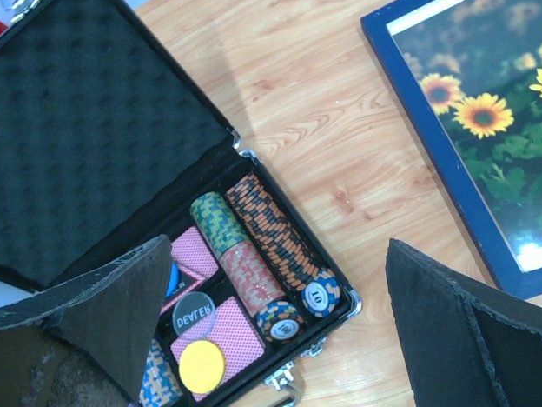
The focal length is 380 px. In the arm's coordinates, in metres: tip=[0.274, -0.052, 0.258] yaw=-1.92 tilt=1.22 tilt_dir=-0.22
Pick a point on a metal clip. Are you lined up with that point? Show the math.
Metal clip: pixel (280, 380)
Where the gripper would land if lowered straight down: (354, 288)
Gap right in the picture ≈ -0.074 m
Gap up in the picture ≈ -0.081 m
Picture right, in the arm's axes = (cos(yaw), sin(yaw)) = (cos(-1.92), sin(-1.92)) = (-0.342, -0.940)
Picture up, in the arm's axes = (-sin(yaw), cos(yaw)) = (0.940, -0.342)
Move = gap right × picture right + gap up × picture up = -0.074 × (-0.342, -0.940) + (-0.081) × (0.940, -0.342) = (-0.051, 0.097) m
Goal = tip + move = (0.274, -0.052) + (-0.051, 0.097) = (0.223, 0.045) m
Distance to move = √((-0.051)² + 0.097²) = 0.110 m
Lined up (within 0.02 m)? 0.110 ≥ 0.02, so no
